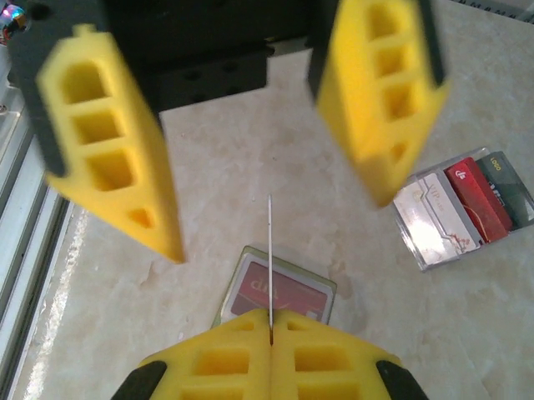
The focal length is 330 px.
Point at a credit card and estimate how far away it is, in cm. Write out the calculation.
Position in the image: (486, 212)
Opposite edges: (457, 163), (501, 237)
Size in pixels = √((501 - 457)² + (237 - 163)²) = 86 px
Actual size ≈ 8.9 cm
Distance from the camera = focal length × actual size / size in pixels = 330 × 8.9 / 86 = 34.2 cm
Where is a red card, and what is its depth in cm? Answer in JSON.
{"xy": [294, 296], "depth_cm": 32.1}
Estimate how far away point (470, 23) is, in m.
0.56
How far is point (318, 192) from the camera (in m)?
0.38
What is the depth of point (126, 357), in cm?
28.1
